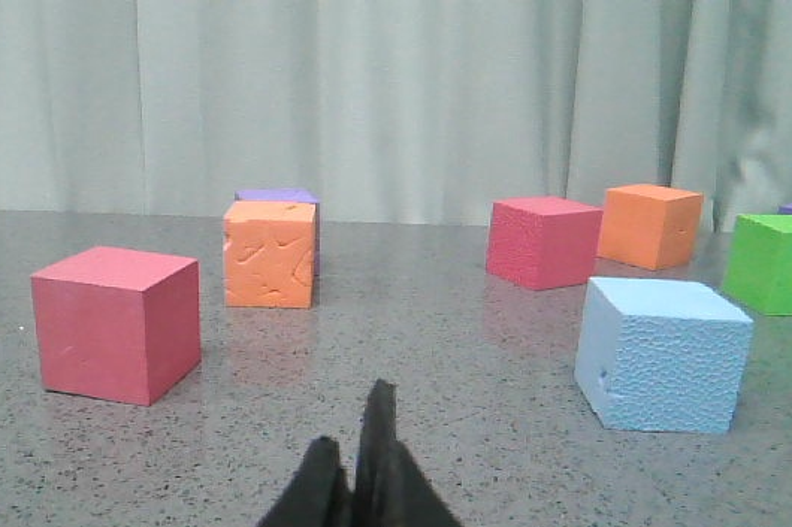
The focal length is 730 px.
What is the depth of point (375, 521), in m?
0.099
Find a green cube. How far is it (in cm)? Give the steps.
Location: (785, 269)
Edges: (782, 215), (782, 314)
Size in the image = 314 - 215 = 99 px
Physical size ≈ 7.3 cm
Distance = focal length × physical size / size in the image = 730 × 7.3 / 99 = 53.8 cm
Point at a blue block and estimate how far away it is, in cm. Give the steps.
Location: (665, 344)
Edges: (578, 350), (746, 360)
Size in the image = √((746 - 578)² + (360 - 350)²) = 168 px
Physical size ≈ 8.2 cm
Distance = focal length × physical size / size in the image = 730 × 8.2 / 168 = 35.6 cm
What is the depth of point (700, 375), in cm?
34.7
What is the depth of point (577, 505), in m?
0.296
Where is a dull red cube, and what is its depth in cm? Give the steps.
Location: (117, 309)
Edges: (36, 329), (199, 323)
Size in the image = √((199 - 36)² + (329 - 323)²) = 163 px
Physical size ≈ 8.1 cm
Distance = focal length × physical size / size in the image = 730 × 8.1 / 163 = 36.3 cm
